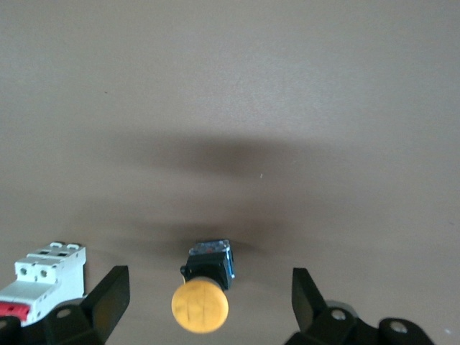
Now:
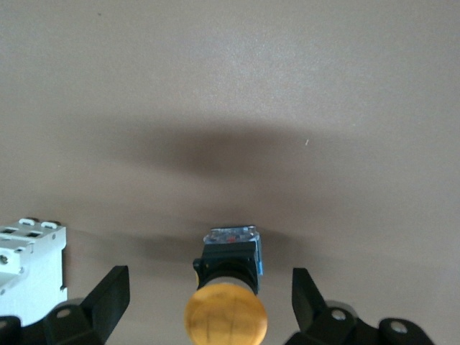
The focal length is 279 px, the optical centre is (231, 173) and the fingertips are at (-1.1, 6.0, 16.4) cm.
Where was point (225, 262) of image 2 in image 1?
[203, 267]
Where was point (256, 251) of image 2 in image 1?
[227, 259]
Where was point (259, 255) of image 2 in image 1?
[231, 260]
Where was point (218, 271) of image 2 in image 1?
[197, 274]
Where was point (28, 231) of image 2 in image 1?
[58, 252]
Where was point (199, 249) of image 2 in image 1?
[187, 258]
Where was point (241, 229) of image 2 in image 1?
[217, 242]
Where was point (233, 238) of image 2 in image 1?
[210, 250]
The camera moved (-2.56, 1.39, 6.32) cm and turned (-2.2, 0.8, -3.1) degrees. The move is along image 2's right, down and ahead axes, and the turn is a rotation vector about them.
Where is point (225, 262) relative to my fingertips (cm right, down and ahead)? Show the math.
Same point in image 1: (203, 267)
Lens distortion: small
With the camera's turn undone = (203, 267) rotated by (2.2, -0.8, 3.1) degrees = (195, 254)
Shift in x = 195 - 225 = -30 px
Pixels from centre = 195 - 231 = -36 px
Depth = (focal length · move right - pixels from centre · move ahead) / shift = (279 · (-2.56) - (-36) · 6.32) / (-30) = (-714.24 - (-227.52)) / (-30) = -486.72 / (-30) = 16.2 cm
Right of the camera = (x - centre x) · depth / focal length = (225 - 231) · 16.2 / 279 = -0.3 cm
Down from the camera = (y - centre y) · depth / focal length = (262 - 173) · 16.2 / 279 = 5.2 cm
Offset = (right, down, depth) - fingertips = (-0.3, 5.2, 16.2) - (-1.1, 6.0, 16.4) = (0.8, -0.8, -0.2) cm
Would closing now pinch that exact spot? yes
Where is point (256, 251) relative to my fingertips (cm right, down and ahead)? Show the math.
Same point in image 1: (227, 259)
Lens distortion: small
With the camera's turn undone = (227, 259) rotated by (2.2, -0.8, 3.1) degrees = (219, 247)
Shift in x = 219 - 256 = -37 px
Pixels from centre = 219 - 231 = -12 px
Depth = (focal length · move right - pixels from centre · move ahead) / shift = (279 · (-2.56) - (-12) · 6.32) / (-37) = (-714.24 - (-75.84)) / (-37) = -638.4 / (-37) = 17.3 cm
Right of the camera = (x - centre x) · depth / focal length = (256 - 231) · 17.3 / 279 = 1.6 cm
Down from the camera = (y - centre y) · depth / focal length = (251 - 173) · 17.3 / 279 = 4.8 cm
Offset = (right, down, depth) - fingertips = (1.6, 4.8, 17.3) - (-1.1, 6.0, 16.4) = (2.7, -1.2, 0.9) cm
Would closing now pinch that exact spot? maybe
